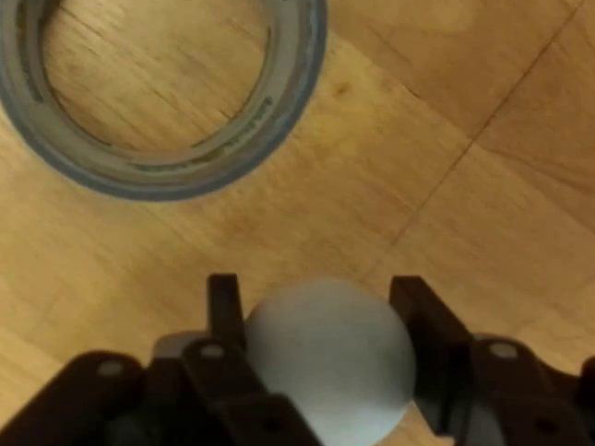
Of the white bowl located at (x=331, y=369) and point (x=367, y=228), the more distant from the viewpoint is point (x=367, y=228).
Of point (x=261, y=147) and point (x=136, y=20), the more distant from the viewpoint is point (x=136, y=20).
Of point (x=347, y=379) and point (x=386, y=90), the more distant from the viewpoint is point (x=386, y=90).
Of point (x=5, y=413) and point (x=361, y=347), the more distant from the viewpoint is point (x=5, y=413).
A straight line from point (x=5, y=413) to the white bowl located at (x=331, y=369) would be 15.6 centimeters long.
